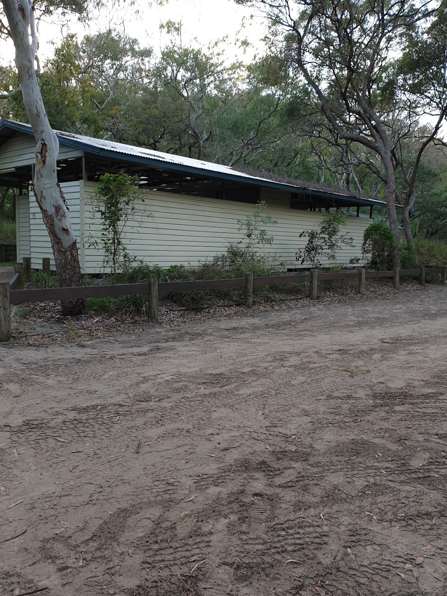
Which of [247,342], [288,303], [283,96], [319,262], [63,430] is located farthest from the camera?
[283,96]

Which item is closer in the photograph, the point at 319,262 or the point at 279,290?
the point at 279,290

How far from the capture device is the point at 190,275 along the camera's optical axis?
38.1ft

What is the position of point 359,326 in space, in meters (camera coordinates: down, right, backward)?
(0.56, 2.67, -9.19)

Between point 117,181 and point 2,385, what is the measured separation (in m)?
5.93

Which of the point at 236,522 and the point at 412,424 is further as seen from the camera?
the point at 412,424

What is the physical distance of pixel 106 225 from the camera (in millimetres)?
11721

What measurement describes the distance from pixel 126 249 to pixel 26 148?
14.4 feet

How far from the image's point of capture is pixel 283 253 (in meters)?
17.8

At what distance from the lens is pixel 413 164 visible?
3608 centimetres

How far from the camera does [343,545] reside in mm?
2492

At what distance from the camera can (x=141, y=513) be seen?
274 centimetres

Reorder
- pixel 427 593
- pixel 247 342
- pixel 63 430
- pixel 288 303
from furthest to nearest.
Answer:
pixel 288 303
pixel 247 342
pixel 63 430
pixel 427 593

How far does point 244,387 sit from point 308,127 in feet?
88.8

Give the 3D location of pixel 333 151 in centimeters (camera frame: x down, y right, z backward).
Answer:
(-1190, 893, -3836)

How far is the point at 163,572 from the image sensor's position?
89.7 inches

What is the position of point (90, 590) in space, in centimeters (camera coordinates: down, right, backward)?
(136, -62, -216)

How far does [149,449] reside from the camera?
359cm

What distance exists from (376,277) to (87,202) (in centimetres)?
1108

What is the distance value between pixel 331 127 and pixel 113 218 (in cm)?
2138

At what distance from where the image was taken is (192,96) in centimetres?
3054

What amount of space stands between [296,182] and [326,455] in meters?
16.0
